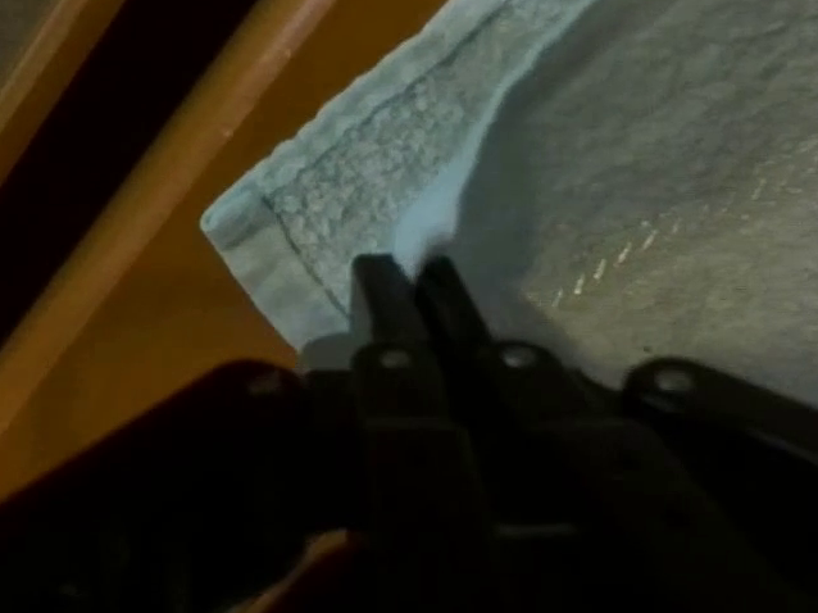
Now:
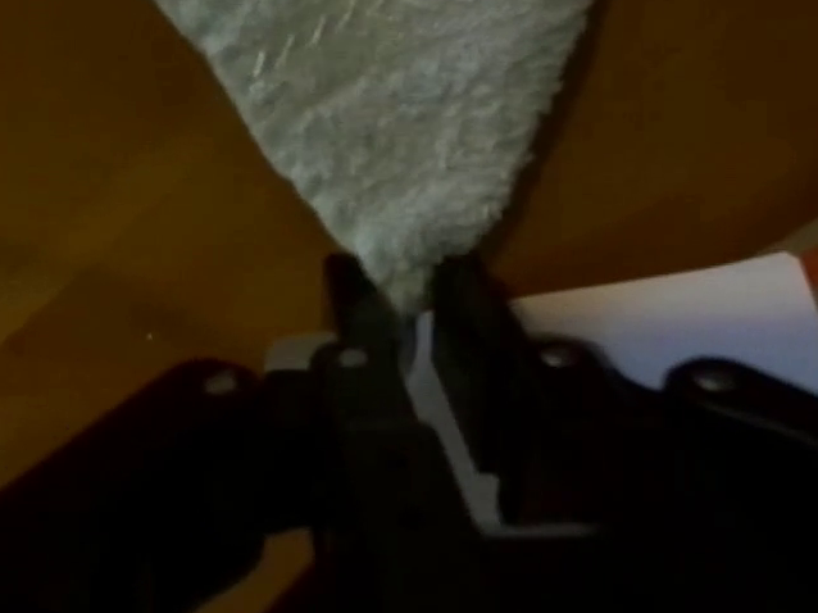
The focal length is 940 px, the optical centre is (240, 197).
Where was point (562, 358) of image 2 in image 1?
on the gripper
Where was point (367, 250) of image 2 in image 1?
moved
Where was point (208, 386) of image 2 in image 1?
on the gripper
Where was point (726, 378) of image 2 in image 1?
on the gripper
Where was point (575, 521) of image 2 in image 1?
on the gripper
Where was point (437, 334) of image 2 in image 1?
on the gripper
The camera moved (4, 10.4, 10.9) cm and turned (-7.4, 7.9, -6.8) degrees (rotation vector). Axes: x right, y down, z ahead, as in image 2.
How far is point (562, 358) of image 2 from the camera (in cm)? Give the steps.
Same point in image 1: it moves with the camera, so can't triangulate
Depth by eye ≈ 12.7 cm
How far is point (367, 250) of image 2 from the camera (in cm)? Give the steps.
Same point in image 1: it moved, so can't triangulate
Depth by eye ≈ 15.8 cm
